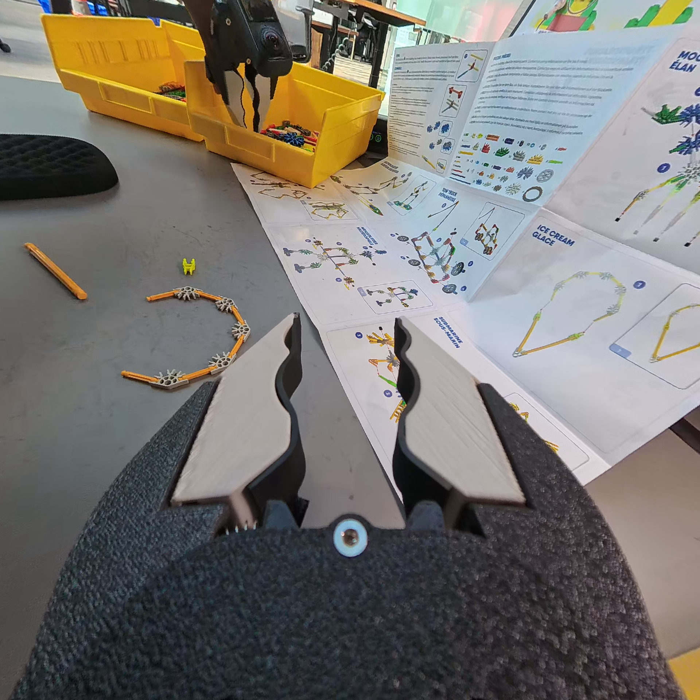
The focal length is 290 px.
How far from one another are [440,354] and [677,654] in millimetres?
223

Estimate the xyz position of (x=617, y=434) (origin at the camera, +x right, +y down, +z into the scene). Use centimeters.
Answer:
(18.8, 5.9, 20.6)

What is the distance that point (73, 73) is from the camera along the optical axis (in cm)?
42.9

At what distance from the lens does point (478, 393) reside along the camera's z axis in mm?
90

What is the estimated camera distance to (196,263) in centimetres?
28.7

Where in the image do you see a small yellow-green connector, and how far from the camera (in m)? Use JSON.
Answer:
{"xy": [188, 265], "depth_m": 0.275}

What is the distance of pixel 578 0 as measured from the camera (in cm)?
29.6

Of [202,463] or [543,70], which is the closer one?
[202,463]

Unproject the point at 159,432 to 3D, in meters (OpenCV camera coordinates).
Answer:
(-0.049, 0.021, 0.076)

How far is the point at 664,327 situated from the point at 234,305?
1.106ft

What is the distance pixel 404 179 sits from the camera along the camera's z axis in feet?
1.591

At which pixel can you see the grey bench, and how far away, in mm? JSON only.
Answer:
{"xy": [113, 189], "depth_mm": 345}

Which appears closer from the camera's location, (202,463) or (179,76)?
(202,463)

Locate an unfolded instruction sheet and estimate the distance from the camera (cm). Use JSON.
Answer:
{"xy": [492, 265], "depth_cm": 31.3}

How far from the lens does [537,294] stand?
28.1cm

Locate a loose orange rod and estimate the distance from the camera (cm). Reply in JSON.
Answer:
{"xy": [55, 271], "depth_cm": 23.9}

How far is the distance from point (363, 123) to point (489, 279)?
406mm

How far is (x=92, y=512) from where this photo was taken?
0.148m

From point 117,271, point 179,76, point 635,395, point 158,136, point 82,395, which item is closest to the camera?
point 82,395

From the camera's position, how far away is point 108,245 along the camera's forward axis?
0.916 feet

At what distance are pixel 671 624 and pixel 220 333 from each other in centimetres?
34.2
